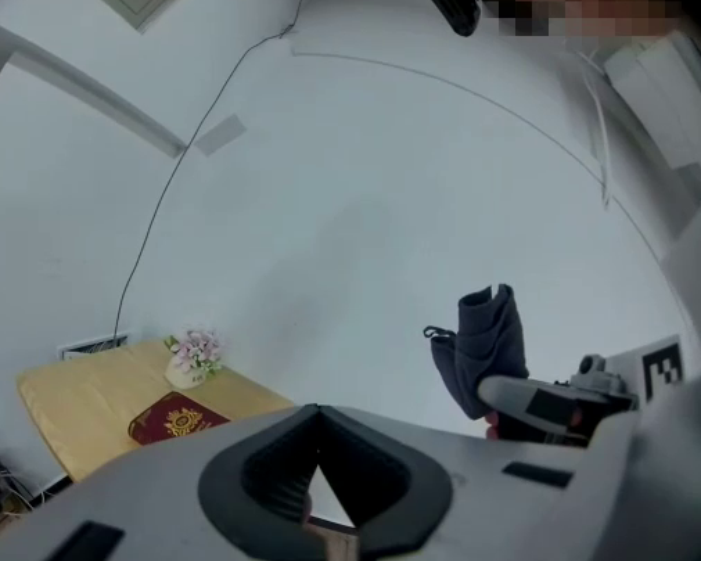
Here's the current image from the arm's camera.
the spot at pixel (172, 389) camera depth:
0.41 m.
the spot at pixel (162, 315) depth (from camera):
0.66 m.
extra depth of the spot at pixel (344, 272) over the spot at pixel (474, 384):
0.55 m.
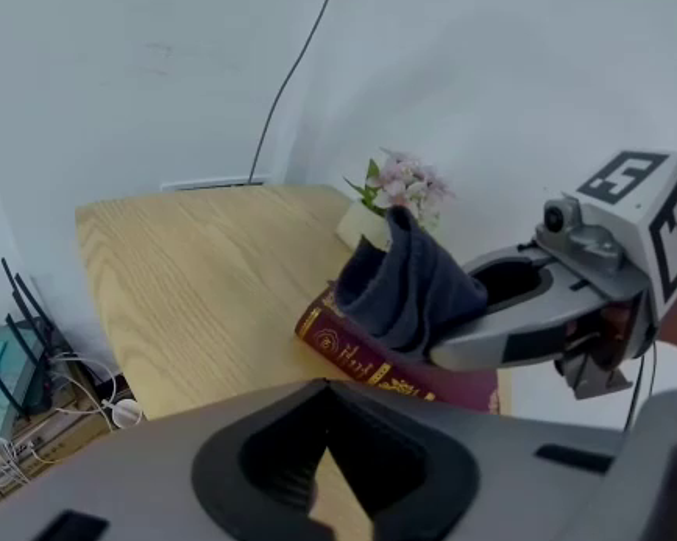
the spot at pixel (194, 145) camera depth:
0.44 m.
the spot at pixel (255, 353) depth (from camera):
0.20 m.
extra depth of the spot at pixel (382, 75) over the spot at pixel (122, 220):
0.25 m.
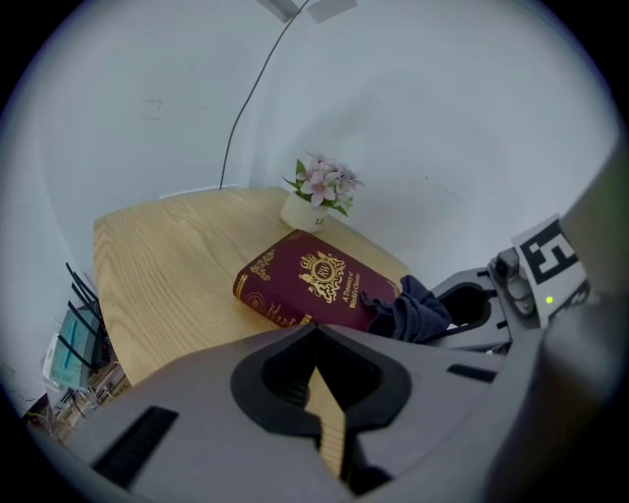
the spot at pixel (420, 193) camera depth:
0.39 m.
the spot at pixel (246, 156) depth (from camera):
0.51 m.
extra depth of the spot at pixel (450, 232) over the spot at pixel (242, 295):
0.23 m.
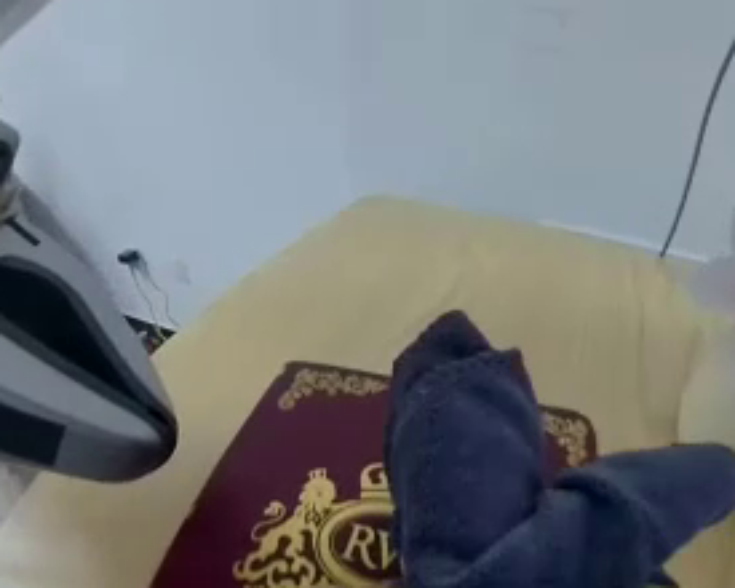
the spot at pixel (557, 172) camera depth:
0.53 m.
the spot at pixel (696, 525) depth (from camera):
0.07 m.
